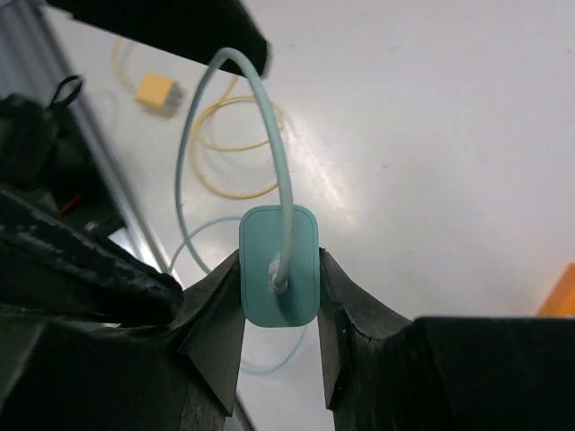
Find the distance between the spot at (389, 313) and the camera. About 8.0 cm.
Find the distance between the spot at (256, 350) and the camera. About 39.8 cm.
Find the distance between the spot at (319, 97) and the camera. About 45.0 cm.
